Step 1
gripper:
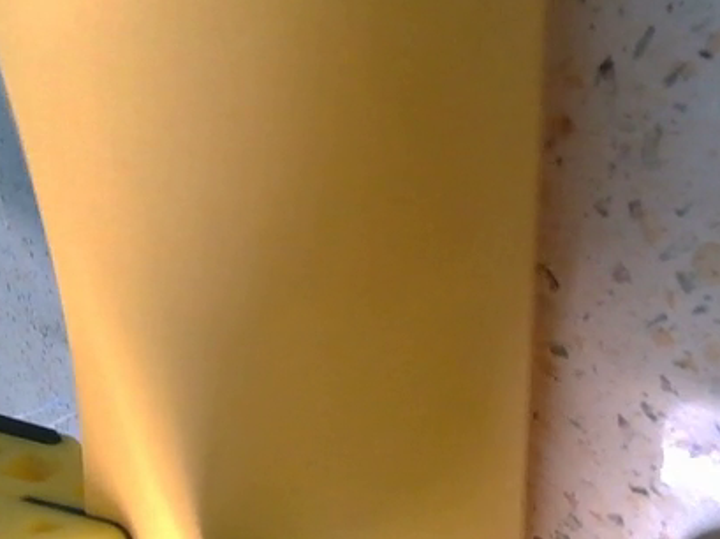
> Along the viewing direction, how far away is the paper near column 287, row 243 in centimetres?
Looks like 7.7cm.
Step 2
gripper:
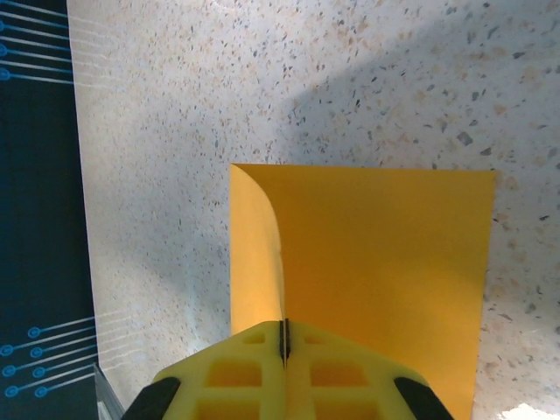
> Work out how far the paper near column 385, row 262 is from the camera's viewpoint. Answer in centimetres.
That's 11.7cm.
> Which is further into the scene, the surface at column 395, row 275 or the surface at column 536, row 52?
The surface at column 395, row 275 is farther.
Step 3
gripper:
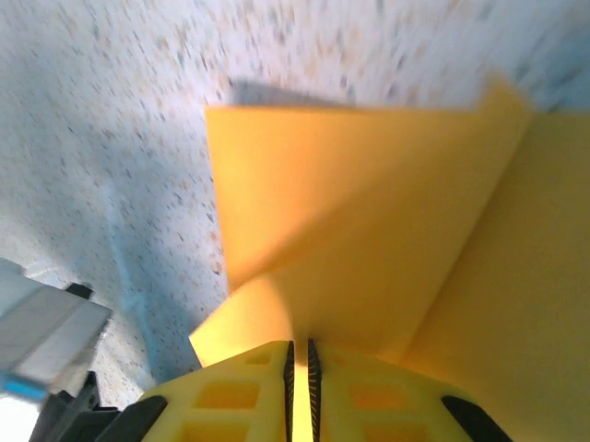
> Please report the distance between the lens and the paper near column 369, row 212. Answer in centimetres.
Roughly 7.2cm from the viewpoint.
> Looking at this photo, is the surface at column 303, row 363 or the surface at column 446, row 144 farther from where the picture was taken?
The more distant is the surface at column 303, row 363.
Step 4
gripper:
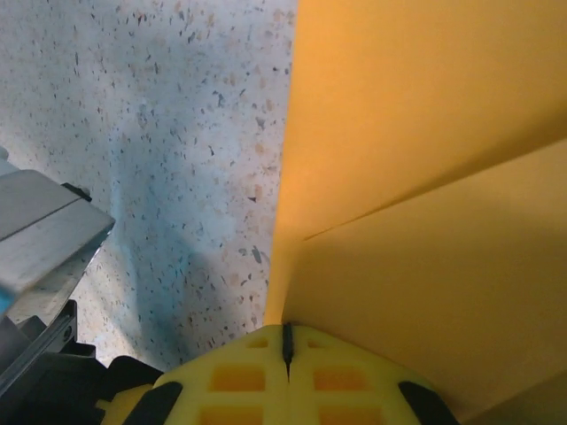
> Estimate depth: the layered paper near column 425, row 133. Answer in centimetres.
6.0cm from the camera.
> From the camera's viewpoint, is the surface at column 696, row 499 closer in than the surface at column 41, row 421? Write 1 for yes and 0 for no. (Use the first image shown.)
1
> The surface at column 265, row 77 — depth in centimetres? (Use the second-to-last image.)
Somewhere near 9.0cm.
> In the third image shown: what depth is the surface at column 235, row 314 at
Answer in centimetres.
11.0cm.
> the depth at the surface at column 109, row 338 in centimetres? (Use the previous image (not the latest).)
The camera is 22.5cm from the surface at column 109, row 338.
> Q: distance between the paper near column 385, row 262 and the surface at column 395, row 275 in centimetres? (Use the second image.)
Looks like 0.5cm.
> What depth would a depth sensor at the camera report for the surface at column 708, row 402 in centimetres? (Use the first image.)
Roughly 7.7cm from the viewpoint.
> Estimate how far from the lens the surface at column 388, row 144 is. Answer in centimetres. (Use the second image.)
About 12.7cm.
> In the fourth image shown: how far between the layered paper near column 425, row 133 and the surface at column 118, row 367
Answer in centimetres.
Approximately 11.7cm.
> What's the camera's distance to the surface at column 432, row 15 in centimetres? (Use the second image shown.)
Approximately 11.0cm.
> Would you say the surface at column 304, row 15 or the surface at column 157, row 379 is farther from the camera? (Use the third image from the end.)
the surface at column 304, row 15
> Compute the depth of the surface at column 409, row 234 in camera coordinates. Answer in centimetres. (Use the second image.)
Approximately 11.4cm.
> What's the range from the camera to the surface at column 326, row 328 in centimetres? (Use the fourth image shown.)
Around 8.4cm.
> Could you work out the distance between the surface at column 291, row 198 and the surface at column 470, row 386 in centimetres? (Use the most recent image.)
Roughly 5.3cm in a straight line.
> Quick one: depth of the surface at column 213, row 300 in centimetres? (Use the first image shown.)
8.2cm, roughly.
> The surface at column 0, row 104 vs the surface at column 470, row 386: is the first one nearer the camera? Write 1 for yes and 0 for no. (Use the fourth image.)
0
